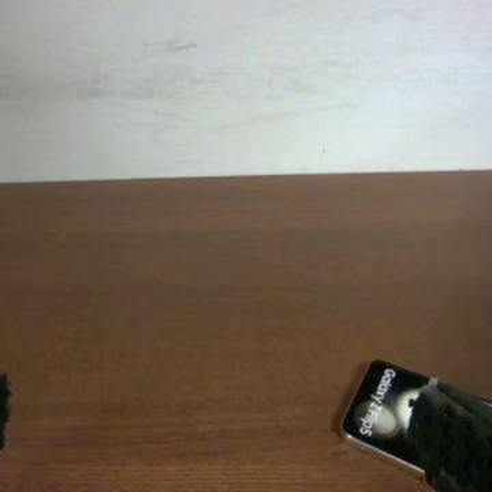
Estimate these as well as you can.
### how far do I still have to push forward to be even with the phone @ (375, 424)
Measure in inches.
Estimated 4.9 inches.

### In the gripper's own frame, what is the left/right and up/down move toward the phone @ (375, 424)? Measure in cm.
The in-plane displacement from the gripper axis to the phone @ (375, 424) amounts to 9.6 centimetres right and 14.4 centimetres down.

